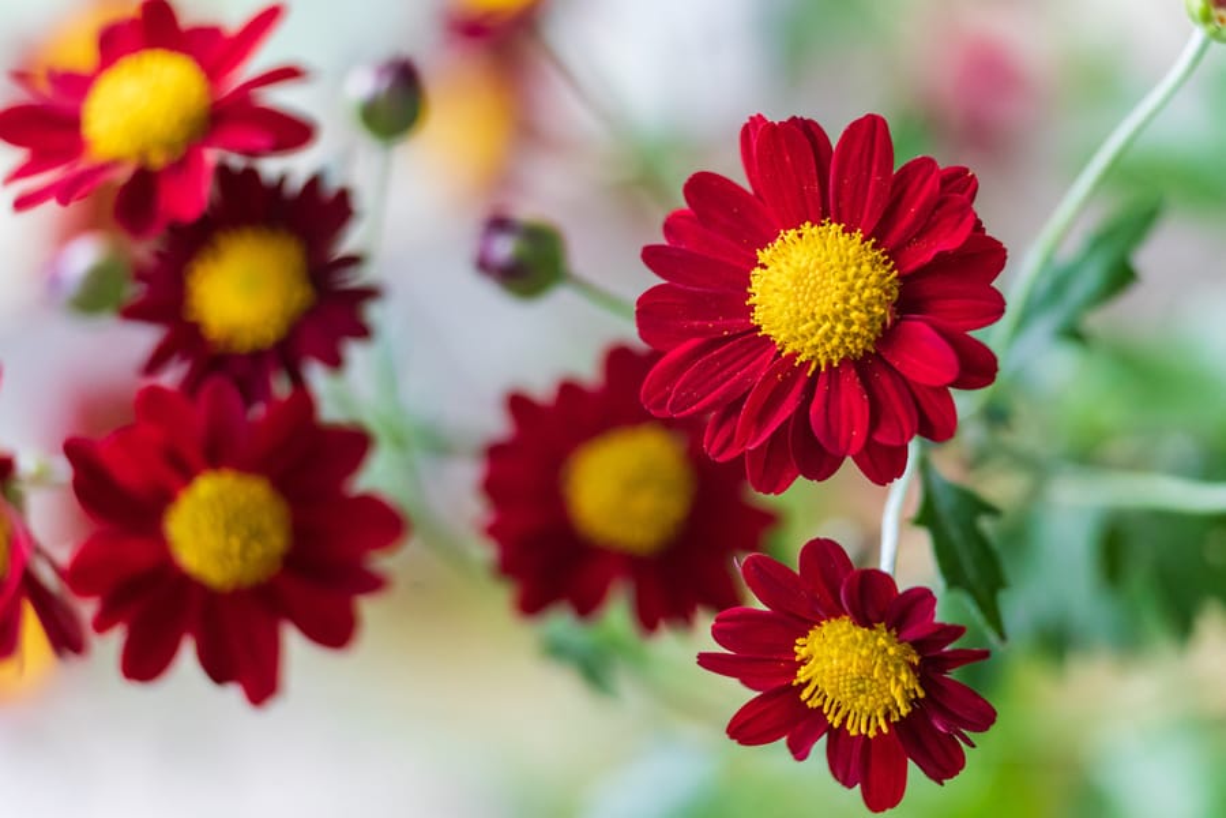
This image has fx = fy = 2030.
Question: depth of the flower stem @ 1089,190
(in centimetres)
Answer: 27.5 cm

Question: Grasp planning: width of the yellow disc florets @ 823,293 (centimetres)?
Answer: 1.8 cm

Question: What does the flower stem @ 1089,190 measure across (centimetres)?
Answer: 0.3 cm

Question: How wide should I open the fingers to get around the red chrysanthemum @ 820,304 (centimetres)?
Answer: 4.5 cm

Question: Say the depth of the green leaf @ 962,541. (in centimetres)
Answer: 28.3 cm

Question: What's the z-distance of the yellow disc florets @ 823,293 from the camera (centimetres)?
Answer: 24.7 cm

